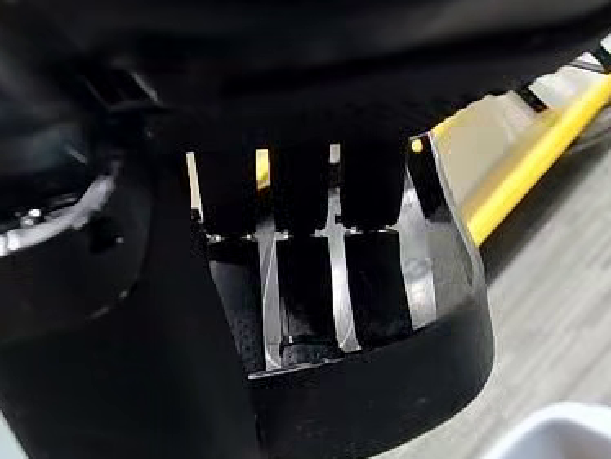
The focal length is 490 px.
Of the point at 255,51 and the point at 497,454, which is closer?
the point at 255,51

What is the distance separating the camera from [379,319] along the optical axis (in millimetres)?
104

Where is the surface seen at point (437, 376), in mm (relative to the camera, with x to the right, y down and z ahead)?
(27, 31, 105)

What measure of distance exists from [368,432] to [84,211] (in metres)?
0.074

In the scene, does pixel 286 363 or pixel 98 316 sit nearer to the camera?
pixel 98 316

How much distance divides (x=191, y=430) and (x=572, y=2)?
6.9cm

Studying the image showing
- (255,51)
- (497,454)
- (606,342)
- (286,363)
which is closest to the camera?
(255,51)

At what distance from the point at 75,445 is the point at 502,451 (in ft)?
1.351

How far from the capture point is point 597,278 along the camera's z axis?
51.34 inches

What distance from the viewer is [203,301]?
70 mm

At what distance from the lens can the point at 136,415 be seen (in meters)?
0.066

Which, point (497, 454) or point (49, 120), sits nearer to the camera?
point (49, 120)

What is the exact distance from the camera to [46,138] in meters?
0.058

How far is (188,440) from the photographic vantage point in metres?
0.070

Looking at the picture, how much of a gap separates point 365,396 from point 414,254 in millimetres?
32

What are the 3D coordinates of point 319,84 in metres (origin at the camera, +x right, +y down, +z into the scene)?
(0.001, -0.015, 0.055)

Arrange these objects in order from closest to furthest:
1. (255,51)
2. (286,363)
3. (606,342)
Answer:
(255,51) → (286,363) → (606,342)

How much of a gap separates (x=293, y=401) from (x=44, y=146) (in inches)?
2.49

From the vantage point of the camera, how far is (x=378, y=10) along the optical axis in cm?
5.0

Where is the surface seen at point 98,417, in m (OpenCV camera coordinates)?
(-0.029, 0.027, 0.065)

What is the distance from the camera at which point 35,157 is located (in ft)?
0.192

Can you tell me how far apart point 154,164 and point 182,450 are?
4.2cm

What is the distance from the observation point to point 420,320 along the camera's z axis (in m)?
0.104
